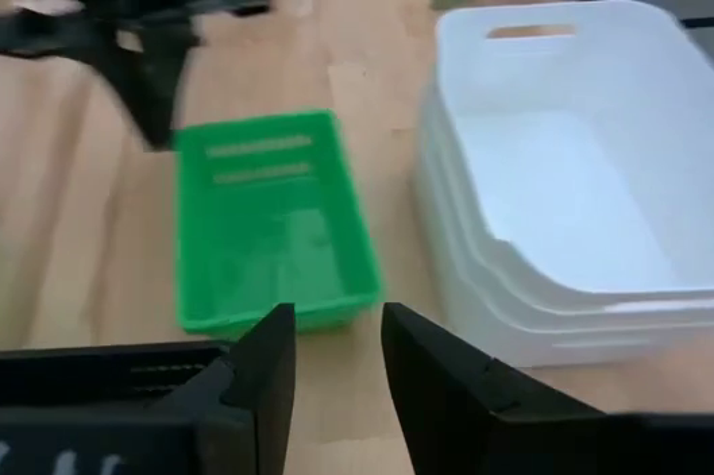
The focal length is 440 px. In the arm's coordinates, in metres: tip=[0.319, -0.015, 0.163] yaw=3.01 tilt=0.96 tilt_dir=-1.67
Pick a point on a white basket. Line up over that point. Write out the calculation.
White basket: at (586, 108)
Spot straight below the gripper: (330, 442)
Gap right in the picture ≈ 0.178 m
Gap up in the picture ≈ 0.193 m
Picture right, in the arm's axes = (cos(yaw), sin(yaw)) = (cos(3.01), sin(3.01)) = (-0.991, 0.131)
Picture up, in the arm's axes = (-sin(yaw), cos(yaw)) = (-0.131, -0.991)
Move = gap right × picture right + gap up × picture up = 0.178 × (-0.991, 0.131) + 0.193 × (-0.131, -0.991) = (-0.202, -0.168) m
New position = tip + move = (0.319, -0.015) + (-0.202, -0.168) = (0.117, -0.183) m
Distance to move = √((-0.202)² + (-0.168)²) = 0.263 m
Lined up to begin with (within 0.02 m)? 0.263 ≥ 0.02, so no
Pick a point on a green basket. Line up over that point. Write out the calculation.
Green basket: at (274, 247)
Spot straight below the gripper: (330, 442)
Gap right in the picture ≈ -0.034 m
Gap up in the picture ≈ 0.127 m
Picture right, in the arm's axes = (cos(yaw), sin(yaw)) = (cos(3.01), sin(3.01)) = (-0.991, 0.131)
Picture up, in the arm's axes = (-sin(yaw), cos(yaw)) = (-0.131, -0.991)
Move = gap right × picture right + gap up × picture up = -0.034 × (-0.991, 0.131) + 0.127 × (-0.131, -0.991) = (0.017, -0.130) m
New position = tip + move = (0.319, -0.015) + (0.017, -0.130) = (0.336, -0.145) m
Distance to move = √(0.017² + (-0.130)²) = 0.131 m
Lined up to begin with (within 0.02 m)? 0.131 ≥ 0.02, so no
